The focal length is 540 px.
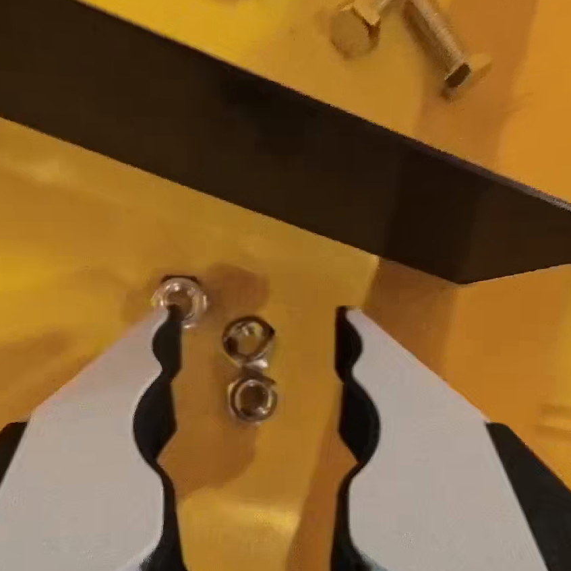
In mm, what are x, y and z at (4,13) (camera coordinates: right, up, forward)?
(-58, 54, 117)

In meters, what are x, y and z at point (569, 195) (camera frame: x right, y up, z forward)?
(0.086, 0.025, 0.176)

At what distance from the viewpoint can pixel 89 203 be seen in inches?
7.03

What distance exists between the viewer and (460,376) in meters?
0.19

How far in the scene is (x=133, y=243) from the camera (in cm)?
18.0

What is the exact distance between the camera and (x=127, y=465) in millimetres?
81

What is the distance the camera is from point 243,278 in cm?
18.8

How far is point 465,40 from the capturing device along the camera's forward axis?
222mm

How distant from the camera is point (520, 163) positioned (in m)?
0.21

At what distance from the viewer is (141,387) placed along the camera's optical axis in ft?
0.33

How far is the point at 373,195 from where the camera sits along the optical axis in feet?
0.50
